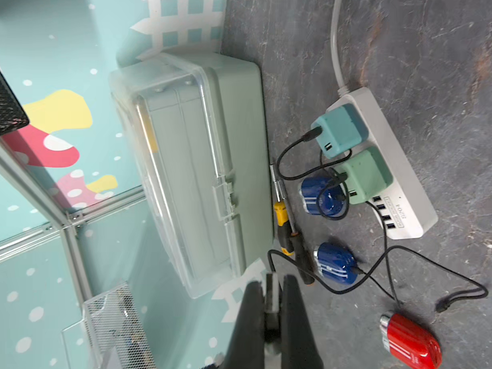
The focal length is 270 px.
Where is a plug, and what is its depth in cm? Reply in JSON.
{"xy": [343, 126], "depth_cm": 27.1}
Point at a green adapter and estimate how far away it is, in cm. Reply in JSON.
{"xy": [369, 176], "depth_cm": 26.3}
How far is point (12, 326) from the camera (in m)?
0.621
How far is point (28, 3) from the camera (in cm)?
37.0
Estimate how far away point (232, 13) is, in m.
0.480
